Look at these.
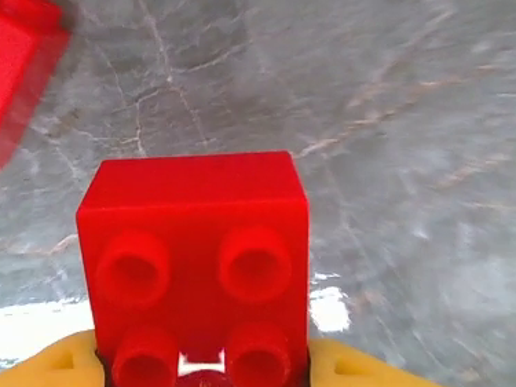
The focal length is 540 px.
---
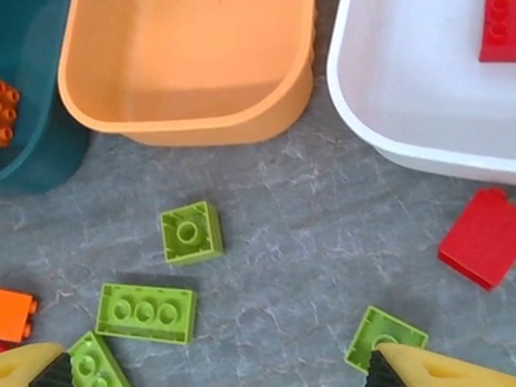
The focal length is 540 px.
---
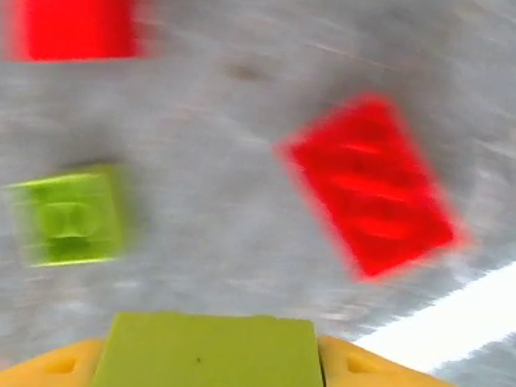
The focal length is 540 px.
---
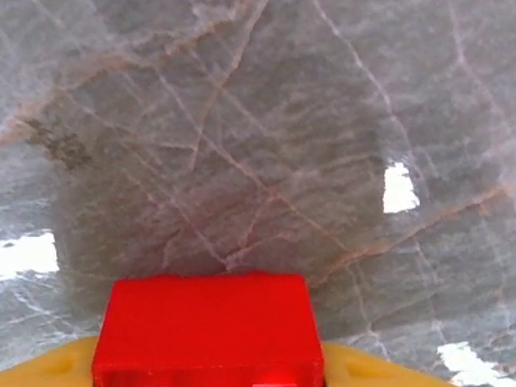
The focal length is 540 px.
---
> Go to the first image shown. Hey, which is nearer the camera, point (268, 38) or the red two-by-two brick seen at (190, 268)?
The red two-by-two brick seen at (190, 268)
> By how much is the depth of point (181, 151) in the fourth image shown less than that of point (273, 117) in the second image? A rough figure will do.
9 inches
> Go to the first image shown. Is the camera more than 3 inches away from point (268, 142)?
Yes
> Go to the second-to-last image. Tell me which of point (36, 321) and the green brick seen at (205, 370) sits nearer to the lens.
The green brick seen at (205, 370)
